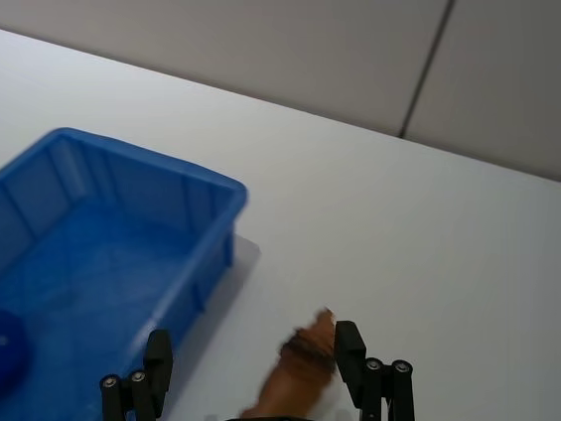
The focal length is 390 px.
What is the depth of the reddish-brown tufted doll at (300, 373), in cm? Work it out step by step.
True span ≈ 3.1 cm
Endpoints: (278, 359), (325, 388)
Span in pixels = √((325 - 278)² + (388 - 359)²) = 55 px
Distance from the camera = focal length · true span / span in pixels = 390 · 3.1 / 55 = 22.0 cm
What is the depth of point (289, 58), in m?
0.45
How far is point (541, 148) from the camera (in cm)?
39.1
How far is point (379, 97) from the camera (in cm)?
43.4
